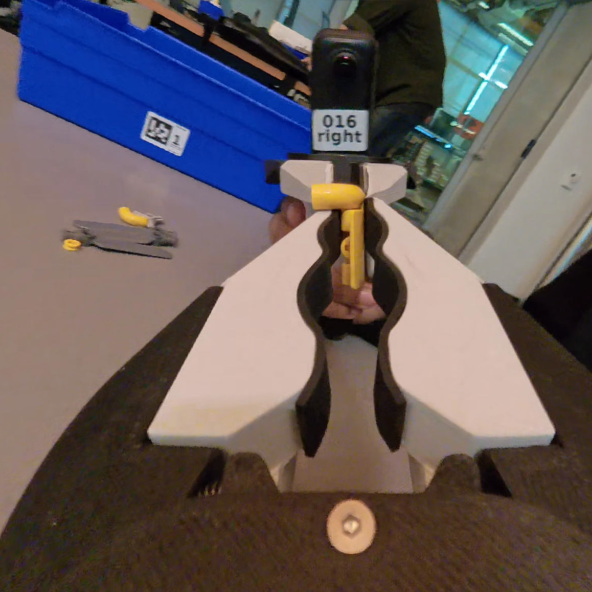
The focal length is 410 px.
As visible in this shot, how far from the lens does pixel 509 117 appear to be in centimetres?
330.6

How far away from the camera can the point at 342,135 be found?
287 millimetres

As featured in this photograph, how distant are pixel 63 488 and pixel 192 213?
0.331m

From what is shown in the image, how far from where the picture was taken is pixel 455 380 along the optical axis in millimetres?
72

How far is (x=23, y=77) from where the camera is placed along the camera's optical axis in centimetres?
40.5

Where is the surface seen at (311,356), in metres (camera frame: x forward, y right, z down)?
(0.080, 0.004, 0.011)

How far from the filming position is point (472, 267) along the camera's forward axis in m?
3.117

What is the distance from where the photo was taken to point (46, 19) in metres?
0.372

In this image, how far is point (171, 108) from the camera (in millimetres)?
406

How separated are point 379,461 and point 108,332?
0.505 ft

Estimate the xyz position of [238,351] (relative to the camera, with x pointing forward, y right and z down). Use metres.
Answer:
(0.083, -0.010, 0.010)

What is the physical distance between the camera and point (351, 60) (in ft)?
0.828

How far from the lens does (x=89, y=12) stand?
1.510ft

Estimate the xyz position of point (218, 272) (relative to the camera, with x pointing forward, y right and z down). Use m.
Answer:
(0.315, -0.054, -0.020)
